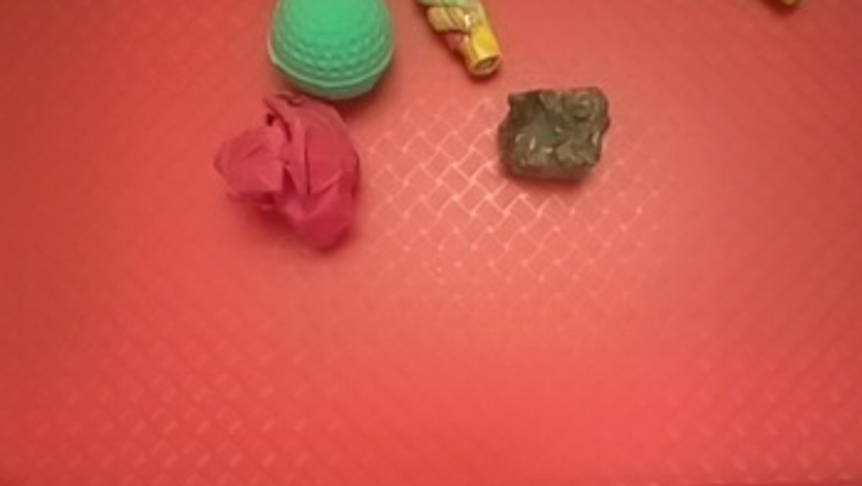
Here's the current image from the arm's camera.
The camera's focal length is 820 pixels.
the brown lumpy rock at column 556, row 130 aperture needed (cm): 3.5
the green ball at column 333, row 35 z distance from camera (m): 0.250
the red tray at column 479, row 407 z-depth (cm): 27.6
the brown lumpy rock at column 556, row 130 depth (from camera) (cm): 26.1
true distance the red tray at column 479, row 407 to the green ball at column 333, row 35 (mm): 127
